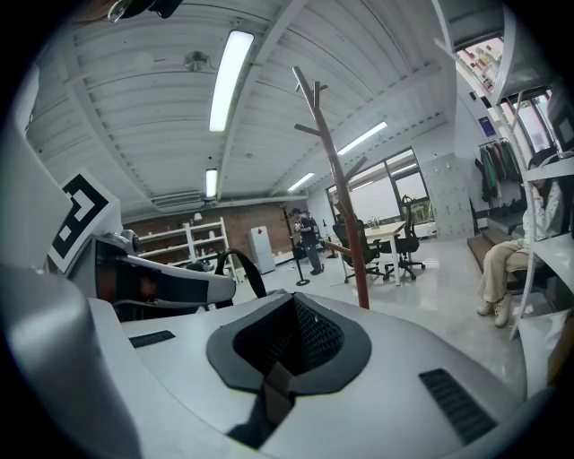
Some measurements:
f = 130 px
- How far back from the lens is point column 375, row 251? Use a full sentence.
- From the viewpoint of this photo, point column 375, row 251 is 173.6 cm away.
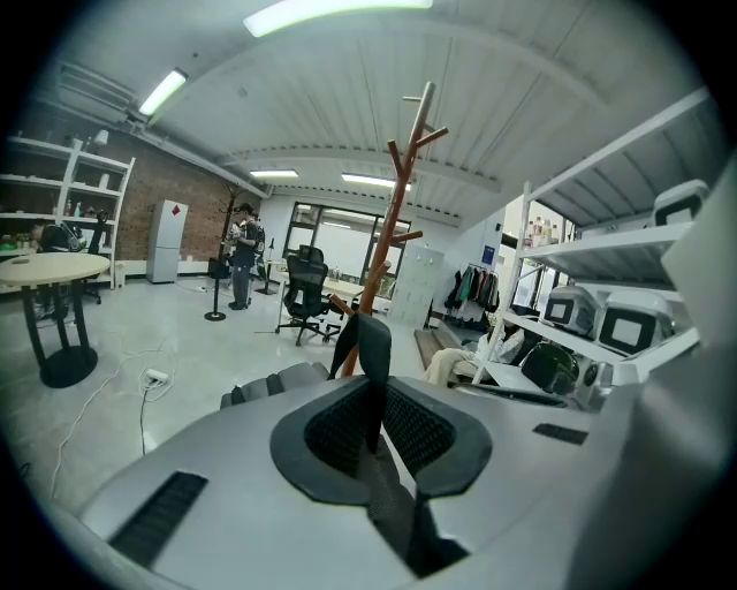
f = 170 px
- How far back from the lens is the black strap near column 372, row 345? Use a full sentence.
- From the viewpoint of this photo, the black strap near column 372, row 345 is 9.8 cm away.
